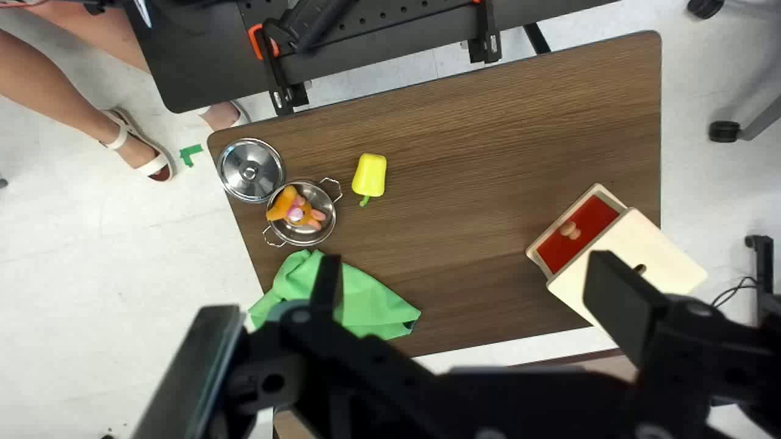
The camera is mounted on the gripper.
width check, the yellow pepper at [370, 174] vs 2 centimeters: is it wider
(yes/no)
Yes.
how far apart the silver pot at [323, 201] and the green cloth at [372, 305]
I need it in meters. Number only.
0.183
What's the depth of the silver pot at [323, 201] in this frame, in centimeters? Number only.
65.9
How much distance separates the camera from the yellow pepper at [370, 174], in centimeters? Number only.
59.7
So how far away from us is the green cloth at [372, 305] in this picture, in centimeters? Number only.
70.7
